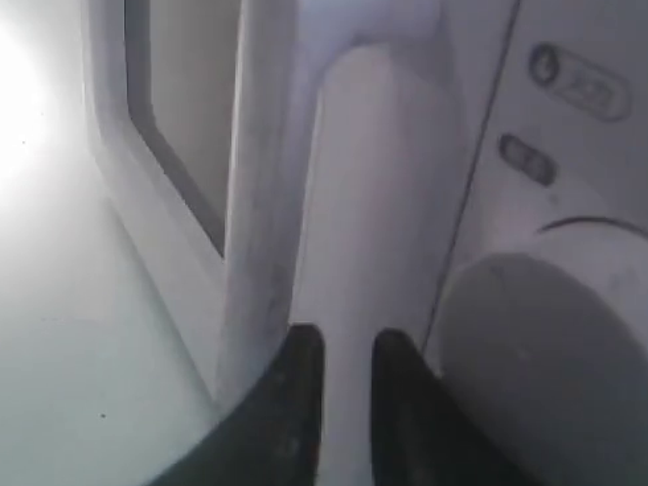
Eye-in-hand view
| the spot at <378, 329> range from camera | 13.1 centimetres |
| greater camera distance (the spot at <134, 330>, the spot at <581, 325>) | the spot at <134, 330> |
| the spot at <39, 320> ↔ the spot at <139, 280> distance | 5.4 centimetres |
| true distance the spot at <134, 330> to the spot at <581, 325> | 29.5 centimetres |
